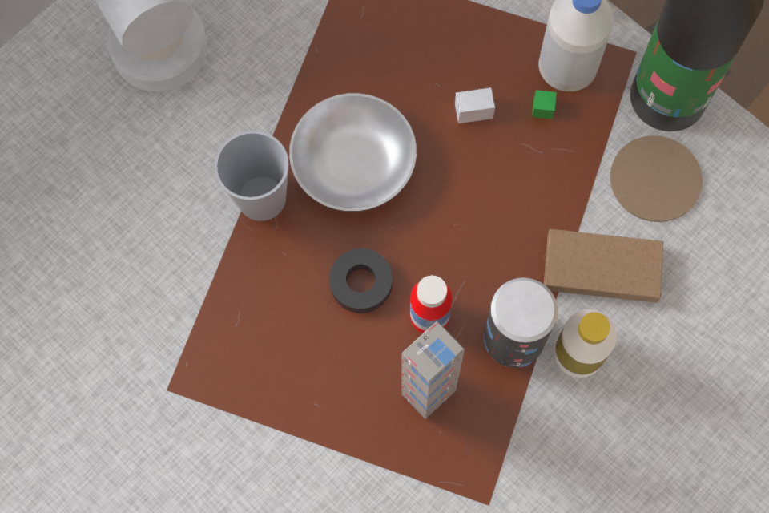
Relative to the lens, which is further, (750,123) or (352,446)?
(750,123)

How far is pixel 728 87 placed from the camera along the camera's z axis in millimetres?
2098

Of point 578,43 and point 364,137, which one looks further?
point 364,137

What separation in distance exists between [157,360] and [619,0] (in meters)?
1.214

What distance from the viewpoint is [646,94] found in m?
1.337

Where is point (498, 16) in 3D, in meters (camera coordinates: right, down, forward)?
(0.135, -0.283, 1.430)

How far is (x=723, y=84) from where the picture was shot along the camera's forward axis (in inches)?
82.69

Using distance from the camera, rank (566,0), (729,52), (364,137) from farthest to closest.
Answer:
(364,137)
(566,0)
(729,52)

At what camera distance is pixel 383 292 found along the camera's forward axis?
1.308 m

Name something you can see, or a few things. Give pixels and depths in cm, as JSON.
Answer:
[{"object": "box", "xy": [431, 369], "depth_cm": 110.6}, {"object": "bowl", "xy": [352, 151], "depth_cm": 137.6}]

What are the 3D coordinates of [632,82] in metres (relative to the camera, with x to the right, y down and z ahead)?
(0.286, -0.200, 1.400)

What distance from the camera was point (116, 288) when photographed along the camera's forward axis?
1335mm

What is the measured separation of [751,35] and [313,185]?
110.6 centimetres

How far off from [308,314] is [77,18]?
0.461 metres

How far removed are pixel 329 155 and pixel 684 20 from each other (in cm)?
42.2

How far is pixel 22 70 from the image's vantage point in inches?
55.83

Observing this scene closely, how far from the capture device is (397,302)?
1325 millimetres

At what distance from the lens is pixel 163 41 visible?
4.330 feet
